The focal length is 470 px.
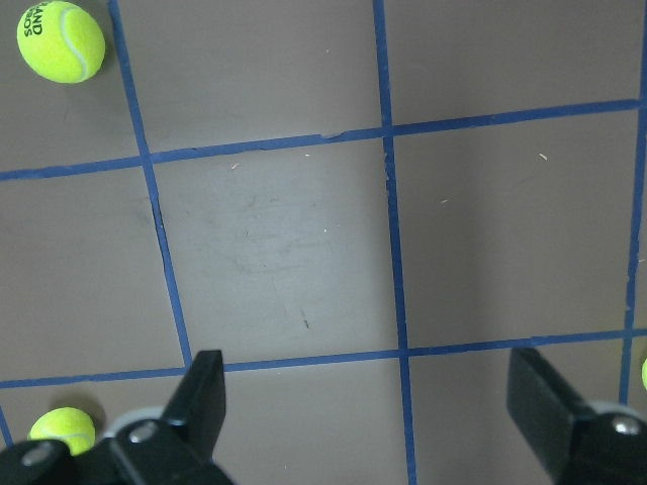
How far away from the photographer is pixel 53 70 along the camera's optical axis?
39.4 centimetres

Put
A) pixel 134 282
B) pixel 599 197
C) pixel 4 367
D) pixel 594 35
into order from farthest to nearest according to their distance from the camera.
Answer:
pixel 4 367 > pixel 134 282 > pixel 599 197 > pixel 594 35

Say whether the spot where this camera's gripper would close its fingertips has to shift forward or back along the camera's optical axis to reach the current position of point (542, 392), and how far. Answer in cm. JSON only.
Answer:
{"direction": "back", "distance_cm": 3.9}

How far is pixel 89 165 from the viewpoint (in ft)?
1.538

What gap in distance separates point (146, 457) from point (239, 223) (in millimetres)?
399

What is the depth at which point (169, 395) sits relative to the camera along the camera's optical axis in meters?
0.540

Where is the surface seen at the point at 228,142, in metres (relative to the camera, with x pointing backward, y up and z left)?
(-0.459, 0.095, 0.100)

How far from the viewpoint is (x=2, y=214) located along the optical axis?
0.485 m

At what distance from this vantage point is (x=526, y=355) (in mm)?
134

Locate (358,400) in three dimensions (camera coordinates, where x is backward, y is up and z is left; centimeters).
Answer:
(-53.5, -18.1, -3.0)

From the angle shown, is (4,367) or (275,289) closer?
(275,289)

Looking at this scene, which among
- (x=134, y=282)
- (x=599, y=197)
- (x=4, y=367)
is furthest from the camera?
(x=4, y=367)

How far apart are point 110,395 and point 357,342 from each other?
291 mm

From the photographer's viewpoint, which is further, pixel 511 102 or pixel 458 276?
pixel 458 276

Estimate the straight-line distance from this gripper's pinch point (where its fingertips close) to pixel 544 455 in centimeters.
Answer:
6.0

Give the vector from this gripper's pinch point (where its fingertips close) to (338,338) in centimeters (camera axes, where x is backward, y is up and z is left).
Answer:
(-35.5, -6.8, 0.4)

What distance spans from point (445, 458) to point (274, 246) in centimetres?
32.2

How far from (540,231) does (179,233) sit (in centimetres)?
36.6

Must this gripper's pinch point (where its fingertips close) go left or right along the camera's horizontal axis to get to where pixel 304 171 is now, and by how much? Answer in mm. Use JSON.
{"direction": "left", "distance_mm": 38}

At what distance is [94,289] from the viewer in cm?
50.6

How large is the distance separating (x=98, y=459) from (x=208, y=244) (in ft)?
1.313

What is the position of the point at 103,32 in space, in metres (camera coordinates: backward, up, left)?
(-0.434, 0.192, 0.210)

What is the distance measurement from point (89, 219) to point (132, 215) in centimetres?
4.6

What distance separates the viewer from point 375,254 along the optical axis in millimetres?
486

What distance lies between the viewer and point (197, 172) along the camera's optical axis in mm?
468

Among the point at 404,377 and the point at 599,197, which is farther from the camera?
the point at 404,377

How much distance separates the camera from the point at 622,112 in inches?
17.35
